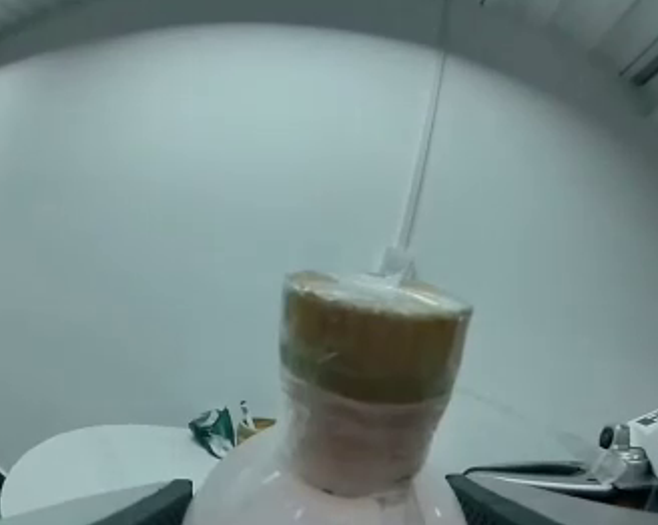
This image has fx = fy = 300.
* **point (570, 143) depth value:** 37.2 inches
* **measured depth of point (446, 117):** 37.8 inches
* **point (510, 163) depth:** 36.3 inches
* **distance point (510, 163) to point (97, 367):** 59.2 inches
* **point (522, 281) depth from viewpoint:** 32.7 inches
